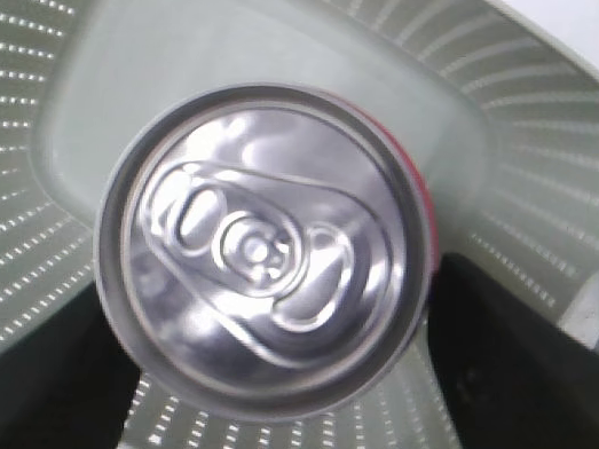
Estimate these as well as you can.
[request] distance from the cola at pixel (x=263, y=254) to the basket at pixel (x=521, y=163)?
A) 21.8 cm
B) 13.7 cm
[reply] B)
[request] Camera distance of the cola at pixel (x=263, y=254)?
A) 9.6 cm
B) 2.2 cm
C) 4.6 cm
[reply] A)
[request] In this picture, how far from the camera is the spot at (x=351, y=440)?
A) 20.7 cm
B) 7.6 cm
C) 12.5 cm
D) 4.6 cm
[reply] A)
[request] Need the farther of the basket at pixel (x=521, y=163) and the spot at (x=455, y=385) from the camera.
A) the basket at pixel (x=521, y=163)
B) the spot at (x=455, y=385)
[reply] A)
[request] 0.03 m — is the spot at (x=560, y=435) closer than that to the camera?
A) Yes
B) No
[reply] B)
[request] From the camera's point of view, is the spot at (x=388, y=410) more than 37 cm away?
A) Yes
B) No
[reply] B)
